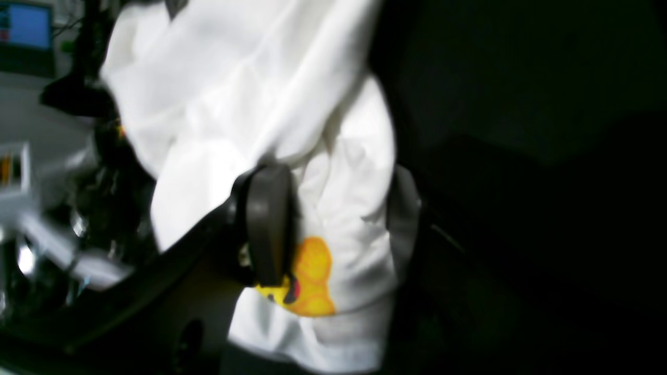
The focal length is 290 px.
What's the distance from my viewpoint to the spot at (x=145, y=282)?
~5.8 cm
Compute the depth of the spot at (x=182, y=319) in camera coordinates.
~6.1 cm
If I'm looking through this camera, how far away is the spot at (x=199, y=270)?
~6.5 cm
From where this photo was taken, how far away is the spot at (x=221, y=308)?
~7.5 cm
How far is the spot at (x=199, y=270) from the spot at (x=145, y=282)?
~1.1 cm
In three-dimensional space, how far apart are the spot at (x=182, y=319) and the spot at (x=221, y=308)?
~1.5 cm
